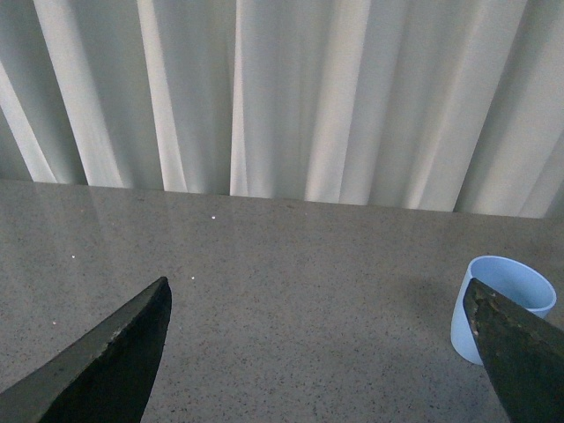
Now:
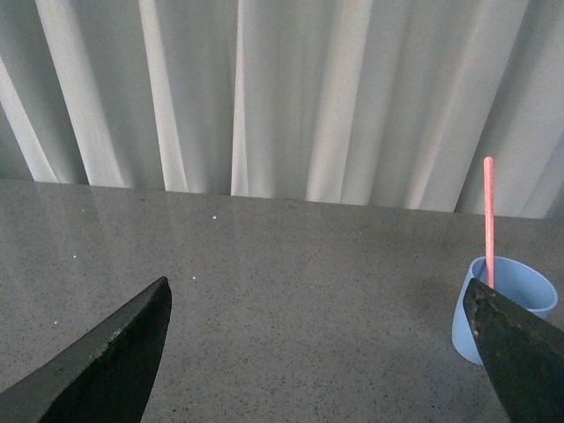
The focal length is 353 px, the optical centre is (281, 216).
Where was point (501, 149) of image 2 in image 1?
[500, 149]
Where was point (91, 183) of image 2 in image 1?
[90, 184]
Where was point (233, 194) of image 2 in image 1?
[233, 194]
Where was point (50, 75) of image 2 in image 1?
[49, 76]
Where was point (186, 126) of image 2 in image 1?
[185, 126]
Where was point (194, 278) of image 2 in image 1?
[193, 279]
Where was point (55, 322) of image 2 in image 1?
[54, 322]
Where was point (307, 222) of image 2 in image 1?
[306, 222]
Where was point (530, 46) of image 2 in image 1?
[528, 45]
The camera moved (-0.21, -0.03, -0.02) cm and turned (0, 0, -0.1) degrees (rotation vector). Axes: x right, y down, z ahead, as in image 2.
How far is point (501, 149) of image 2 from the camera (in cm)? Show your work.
Same point in image 1: (500, 149)
Lens distortion: small
Without the rotation = (500, 149) rotated by (0, 0, 0.1) degrees = (500, 149)
Disparity in x = 500 − 501 = -1 px, too small to triangulate
Depth by eye ≈ 59.5 cm
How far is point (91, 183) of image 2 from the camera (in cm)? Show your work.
Same point in image 1: (90, 184)
Lens distortion: small
Without the rotation = (90, 184) rotated by (0, 0, 0.1) degrees = (90, 184)
Disparity in x = 90 − 91 = -1 px, too small to triangulate
Depth by eye ≈ 71.4 cm
